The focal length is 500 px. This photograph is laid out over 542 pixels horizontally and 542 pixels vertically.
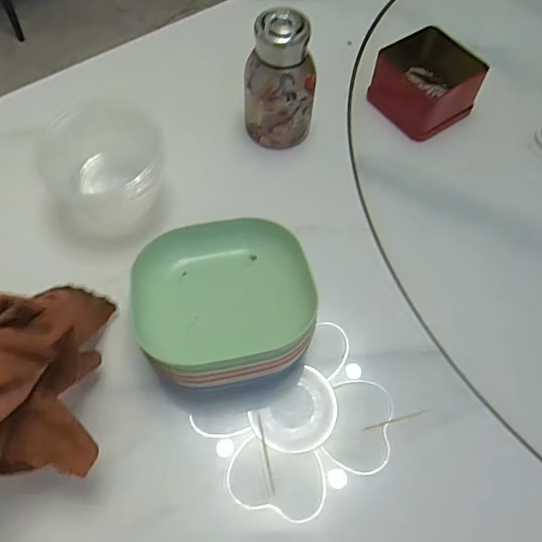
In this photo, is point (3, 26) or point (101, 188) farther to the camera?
point (3, 26)

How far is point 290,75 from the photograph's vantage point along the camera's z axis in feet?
1.550

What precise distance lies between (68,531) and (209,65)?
0.516 meters

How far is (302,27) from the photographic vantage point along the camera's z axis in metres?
0.450

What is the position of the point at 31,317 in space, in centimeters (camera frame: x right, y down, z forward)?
(-13.9, 2.7, 29.2)

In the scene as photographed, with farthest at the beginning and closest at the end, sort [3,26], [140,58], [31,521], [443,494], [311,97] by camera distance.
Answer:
[3,26], [140,58], [311,97], [443,494], [31,521]

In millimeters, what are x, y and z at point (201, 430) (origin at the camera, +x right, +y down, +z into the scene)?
(-58, 132, 417)

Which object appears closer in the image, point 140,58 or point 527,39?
point 140,58

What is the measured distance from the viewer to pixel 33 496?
0.369m

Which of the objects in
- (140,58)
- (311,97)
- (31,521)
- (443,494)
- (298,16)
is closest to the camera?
(31,521)

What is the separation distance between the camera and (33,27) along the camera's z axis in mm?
1667

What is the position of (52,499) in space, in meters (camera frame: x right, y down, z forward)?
(-0.161, 0.169, 0.372)

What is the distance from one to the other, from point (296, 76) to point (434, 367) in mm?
294

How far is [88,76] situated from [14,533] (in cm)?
47.0

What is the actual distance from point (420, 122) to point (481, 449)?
0.333m

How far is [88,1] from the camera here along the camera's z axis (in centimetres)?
171.3

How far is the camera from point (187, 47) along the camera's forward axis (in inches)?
24.95

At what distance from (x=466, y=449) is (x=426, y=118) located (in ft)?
1.093

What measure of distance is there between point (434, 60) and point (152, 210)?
0.371m

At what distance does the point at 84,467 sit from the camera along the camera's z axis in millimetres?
323

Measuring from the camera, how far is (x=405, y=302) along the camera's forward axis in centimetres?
46.7

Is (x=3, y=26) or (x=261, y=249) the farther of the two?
(x=3, y=26)

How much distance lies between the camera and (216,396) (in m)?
0.422
